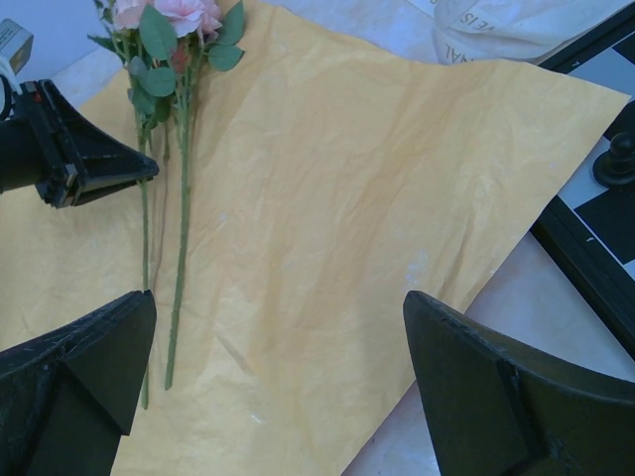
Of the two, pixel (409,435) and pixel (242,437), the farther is pixel (242,437).
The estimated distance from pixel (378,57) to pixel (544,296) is 23.4 cm.
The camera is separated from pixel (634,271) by 20.9 cm.
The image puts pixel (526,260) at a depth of 26.7 cm.
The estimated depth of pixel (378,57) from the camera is 37.1 cm.
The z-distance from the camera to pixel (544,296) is 25.6 cm.
